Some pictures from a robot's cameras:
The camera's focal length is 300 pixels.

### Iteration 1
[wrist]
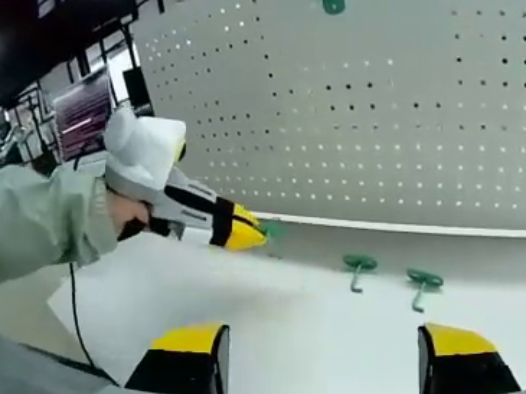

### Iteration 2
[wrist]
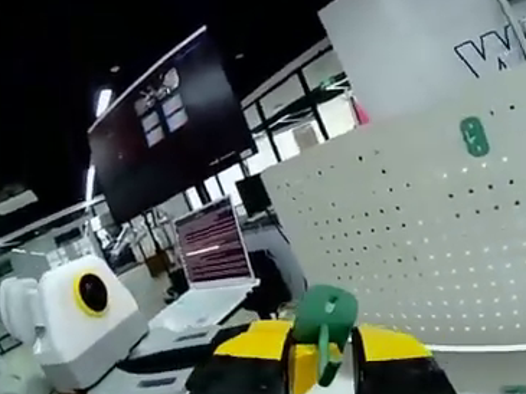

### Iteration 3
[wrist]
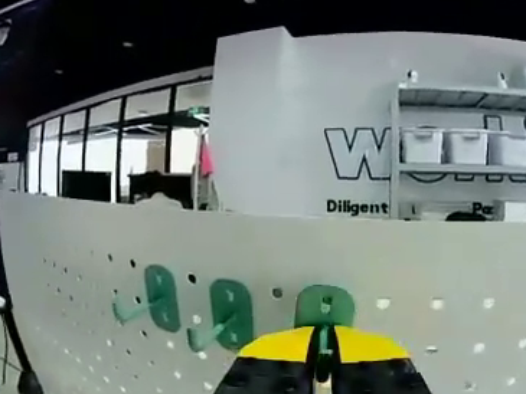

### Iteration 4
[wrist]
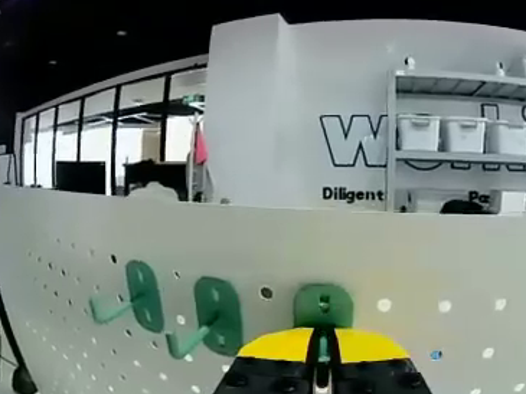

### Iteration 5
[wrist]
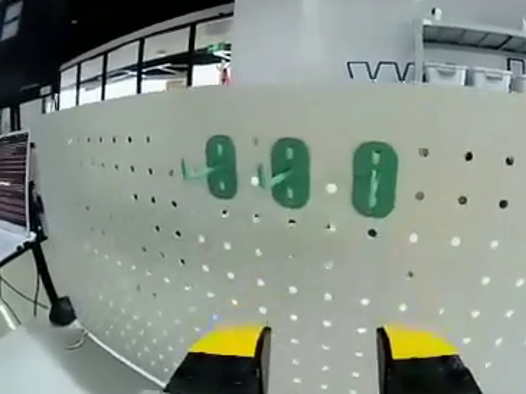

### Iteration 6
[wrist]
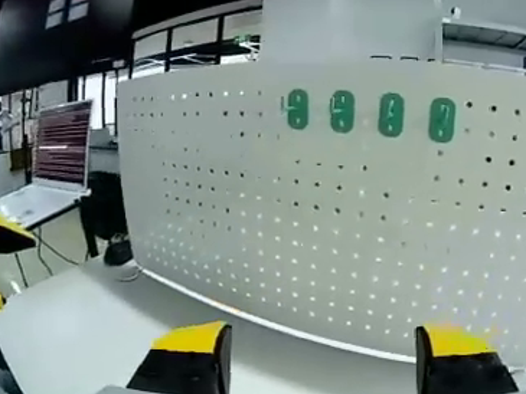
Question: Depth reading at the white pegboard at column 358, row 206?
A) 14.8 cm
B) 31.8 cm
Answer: B

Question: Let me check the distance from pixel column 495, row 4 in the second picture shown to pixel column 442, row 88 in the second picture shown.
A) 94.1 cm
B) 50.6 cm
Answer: A

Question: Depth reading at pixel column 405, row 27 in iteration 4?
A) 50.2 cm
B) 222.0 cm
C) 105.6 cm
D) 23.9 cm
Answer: B

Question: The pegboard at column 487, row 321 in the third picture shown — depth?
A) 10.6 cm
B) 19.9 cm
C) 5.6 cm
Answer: A

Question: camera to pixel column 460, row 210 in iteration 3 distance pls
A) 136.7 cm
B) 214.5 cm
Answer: B

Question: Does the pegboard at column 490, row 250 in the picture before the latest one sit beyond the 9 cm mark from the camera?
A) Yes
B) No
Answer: A

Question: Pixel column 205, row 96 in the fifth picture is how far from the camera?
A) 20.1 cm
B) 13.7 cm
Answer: A

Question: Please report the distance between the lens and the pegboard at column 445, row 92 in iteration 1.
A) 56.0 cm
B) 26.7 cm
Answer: B

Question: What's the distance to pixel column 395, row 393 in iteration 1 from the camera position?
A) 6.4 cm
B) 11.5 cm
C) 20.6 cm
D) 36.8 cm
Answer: C

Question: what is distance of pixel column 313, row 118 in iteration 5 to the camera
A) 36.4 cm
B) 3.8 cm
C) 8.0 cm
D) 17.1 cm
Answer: D

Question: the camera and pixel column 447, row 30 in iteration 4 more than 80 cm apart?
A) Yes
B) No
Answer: A

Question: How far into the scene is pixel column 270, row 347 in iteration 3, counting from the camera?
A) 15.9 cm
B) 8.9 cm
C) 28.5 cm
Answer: B

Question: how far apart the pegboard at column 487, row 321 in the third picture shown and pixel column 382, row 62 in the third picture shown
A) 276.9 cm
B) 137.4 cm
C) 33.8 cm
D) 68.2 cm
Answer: A

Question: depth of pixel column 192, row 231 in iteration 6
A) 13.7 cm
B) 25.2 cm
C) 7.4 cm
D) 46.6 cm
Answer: D

